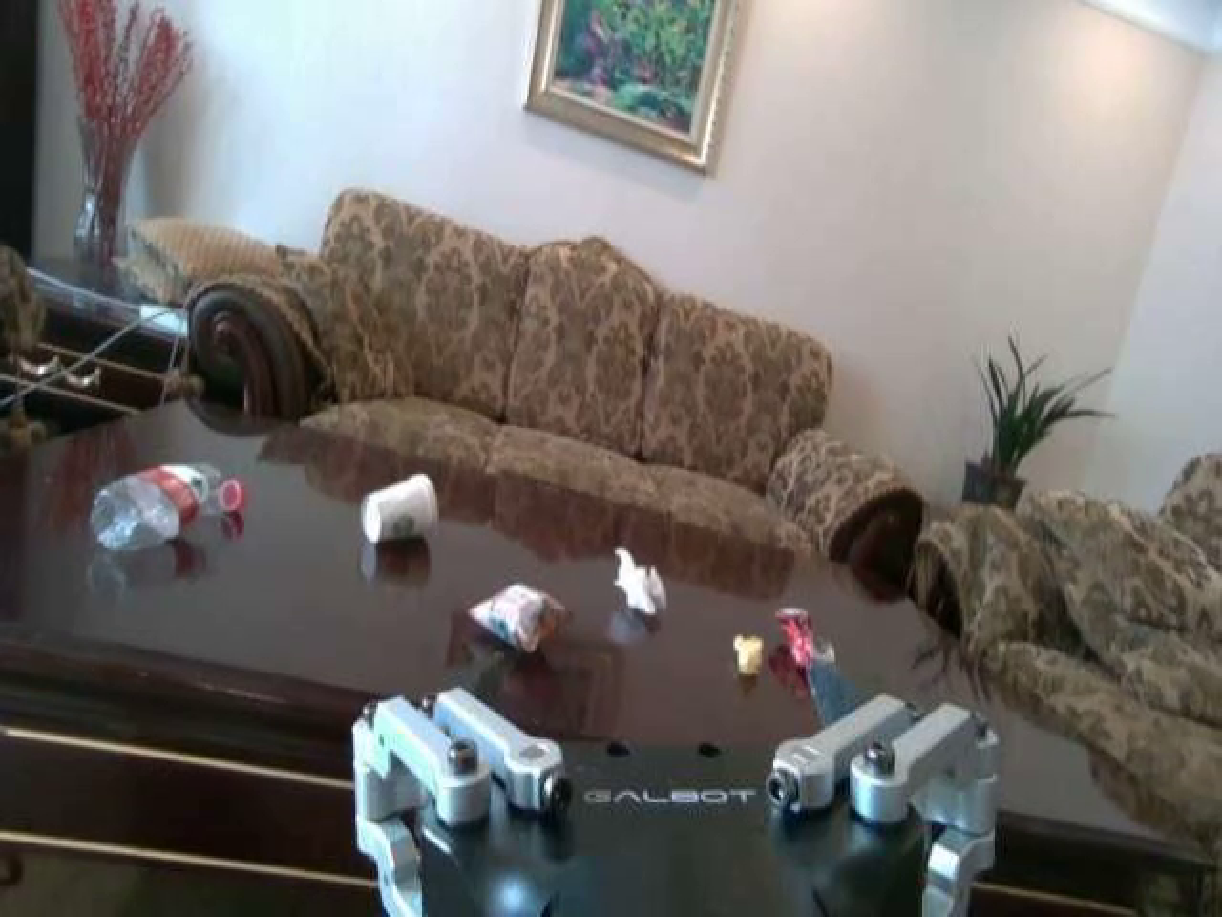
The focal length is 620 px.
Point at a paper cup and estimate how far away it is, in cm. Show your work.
Pixel: (401, 511)
Opposite edges: (361, 524), (435, 500)
Apparent size = sqrt((435 - 361)^2 + (524 - 500)^2) = 78 px
True size: about 11.5 cm
Distance = focal length * true size / apparent size = 620 * 11.5 / 78 = 91.4 cm
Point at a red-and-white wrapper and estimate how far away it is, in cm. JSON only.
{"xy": [524, 616], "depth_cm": 78.1}
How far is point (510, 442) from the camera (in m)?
2.065
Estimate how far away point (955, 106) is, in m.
2.792
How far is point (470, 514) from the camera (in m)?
1.195
